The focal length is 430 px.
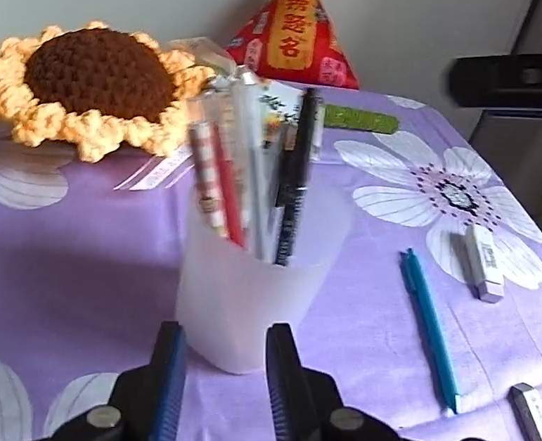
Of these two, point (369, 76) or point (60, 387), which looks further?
point (369, 76)

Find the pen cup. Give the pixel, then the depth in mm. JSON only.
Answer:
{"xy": [256, 289], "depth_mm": 179}

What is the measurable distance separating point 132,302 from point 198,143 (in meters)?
0.12

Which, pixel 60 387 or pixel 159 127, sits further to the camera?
pixel 159 127

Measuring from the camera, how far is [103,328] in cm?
22.4

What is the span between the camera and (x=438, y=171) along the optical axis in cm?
45.4

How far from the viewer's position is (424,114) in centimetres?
56.9

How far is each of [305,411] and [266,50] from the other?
21.76 inches

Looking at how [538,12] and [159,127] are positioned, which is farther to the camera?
[538,12]

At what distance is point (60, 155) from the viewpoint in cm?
32.3

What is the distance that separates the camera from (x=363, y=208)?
0.37 metres

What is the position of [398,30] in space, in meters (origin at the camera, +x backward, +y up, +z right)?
(-0.732, 0.354, 0.245)

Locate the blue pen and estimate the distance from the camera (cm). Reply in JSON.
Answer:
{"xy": [430, 331], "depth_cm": 27.6}

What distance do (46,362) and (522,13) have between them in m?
1.03

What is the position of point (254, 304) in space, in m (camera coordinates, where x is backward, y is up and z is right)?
(-0.186, -0.036, -0.007)

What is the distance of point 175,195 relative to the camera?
32.1 centimetres

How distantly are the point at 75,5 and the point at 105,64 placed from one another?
1.174 feet

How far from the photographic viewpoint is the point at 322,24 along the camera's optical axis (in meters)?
0.57

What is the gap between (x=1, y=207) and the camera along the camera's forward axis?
26.8 cm
